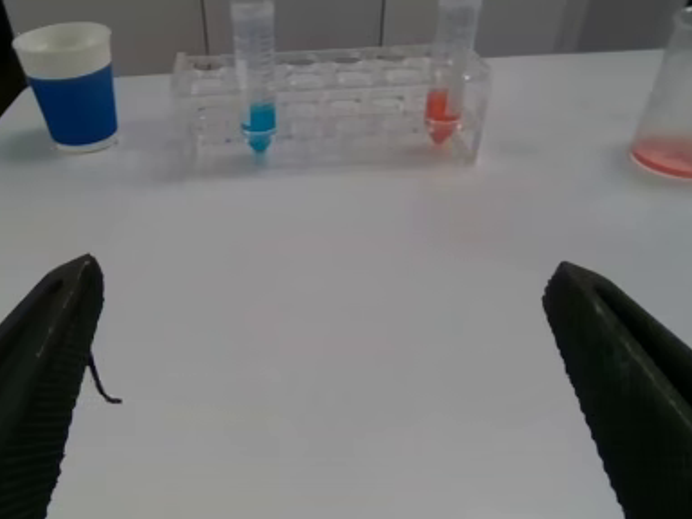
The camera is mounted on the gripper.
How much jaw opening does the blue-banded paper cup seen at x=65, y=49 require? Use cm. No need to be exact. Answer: 6 cm
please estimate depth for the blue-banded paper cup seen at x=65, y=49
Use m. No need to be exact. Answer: 0.44 m
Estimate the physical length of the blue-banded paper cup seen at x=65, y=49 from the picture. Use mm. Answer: 105 mm
